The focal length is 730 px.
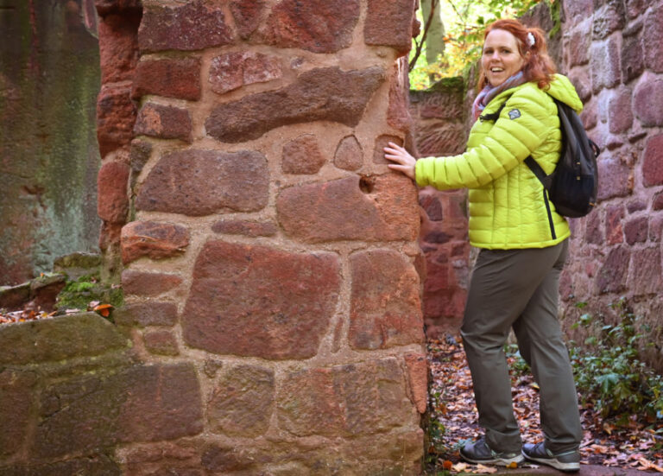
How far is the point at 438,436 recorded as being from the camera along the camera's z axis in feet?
9.73

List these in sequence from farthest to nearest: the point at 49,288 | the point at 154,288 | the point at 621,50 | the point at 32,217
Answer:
the point at 32,217
the point at 621,50
the point at 49,288
the point at 154,288

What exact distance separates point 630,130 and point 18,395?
3728 mm

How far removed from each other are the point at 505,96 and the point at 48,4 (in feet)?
15.7

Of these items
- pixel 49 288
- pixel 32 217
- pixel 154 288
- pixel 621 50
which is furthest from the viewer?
pixel 32 217

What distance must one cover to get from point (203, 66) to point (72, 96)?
4158mm

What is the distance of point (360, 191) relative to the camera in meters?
2.57

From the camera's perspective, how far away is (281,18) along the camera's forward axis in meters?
2.52

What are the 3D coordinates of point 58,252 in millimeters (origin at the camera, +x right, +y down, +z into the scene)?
(-2280, 122, 6090)

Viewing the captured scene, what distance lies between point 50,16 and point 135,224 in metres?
4.39

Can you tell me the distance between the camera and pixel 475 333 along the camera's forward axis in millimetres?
2777

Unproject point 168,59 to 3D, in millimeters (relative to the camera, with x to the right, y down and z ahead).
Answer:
(-563, -618, 2525)

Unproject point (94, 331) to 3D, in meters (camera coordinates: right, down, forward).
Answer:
(-0.80, 0.32, 2.48)

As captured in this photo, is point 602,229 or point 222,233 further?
point 602,229

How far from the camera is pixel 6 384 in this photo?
239 centimetres

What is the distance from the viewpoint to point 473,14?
51.6 ft

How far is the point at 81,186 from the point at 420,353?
4.53 meters

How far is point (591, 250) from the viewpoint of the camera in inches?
196

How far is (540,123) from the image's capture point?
2.63m

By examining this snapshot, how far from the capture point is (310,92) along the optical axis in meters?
2.52

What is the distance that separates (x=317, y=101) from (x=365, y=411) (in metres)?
1.09

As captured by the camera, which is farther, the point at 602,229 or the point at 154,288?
the point at 602,229
